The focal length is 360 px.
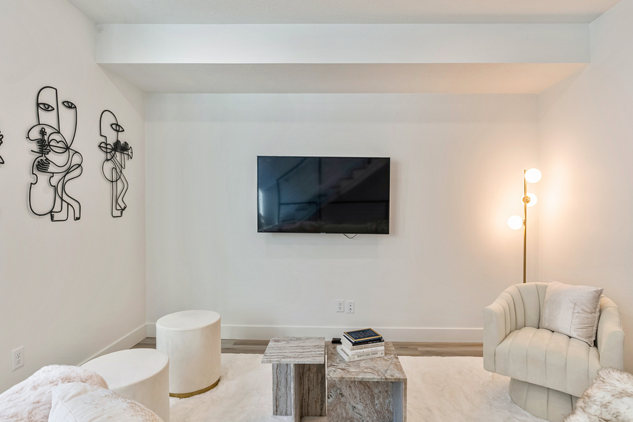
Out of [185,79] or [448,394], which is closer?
[448,394]

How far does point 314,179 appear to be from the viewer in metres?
3.27

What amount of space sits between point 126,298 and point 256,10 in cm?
257

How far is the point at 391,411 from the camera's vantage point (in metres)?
2.01

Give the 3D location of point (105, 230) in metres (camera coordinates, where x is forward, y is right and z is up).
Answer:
(2.87, -1.66, -0.16)

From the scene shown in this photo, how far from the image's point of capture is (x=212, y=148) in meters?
3.45

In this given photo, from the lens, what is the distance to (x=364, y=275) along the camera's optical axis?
3.42 m

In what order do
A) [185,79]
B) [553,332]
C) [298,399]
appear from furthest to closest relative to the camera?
1. [185,79]
2. [553,332]
3. [298,399]

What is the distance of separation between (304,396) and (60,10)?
291cm

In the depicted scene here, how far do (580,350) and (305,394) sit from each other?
1.61 m

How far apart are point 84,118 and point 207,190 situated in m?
1.14

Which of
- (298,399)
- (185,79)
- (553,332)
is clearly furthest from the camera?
(185,79)

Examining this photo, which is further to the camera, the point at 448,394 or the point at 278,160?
the point at 278,160

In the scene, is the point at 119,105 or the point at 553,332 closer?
the point at 553,332

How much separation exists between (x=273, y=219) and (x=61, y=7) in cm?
211

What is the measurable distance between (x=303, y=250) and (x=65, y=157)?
1985mm

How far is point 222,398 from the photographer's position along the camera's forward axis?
7.74 feet

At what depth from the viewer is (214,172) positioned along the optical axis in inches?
136

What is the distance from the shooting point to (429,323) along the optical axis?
3.41m

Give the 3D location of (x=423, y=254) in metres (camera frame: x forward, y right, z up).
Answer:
(3.39, 1.00, -0.41)

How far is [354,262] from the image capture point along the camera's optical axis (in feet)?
11.2

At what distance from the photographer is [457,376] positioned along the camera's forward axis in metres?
2.68

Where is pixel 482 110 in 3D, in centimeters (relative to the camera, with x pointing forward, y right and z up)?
(334, 154, 93)
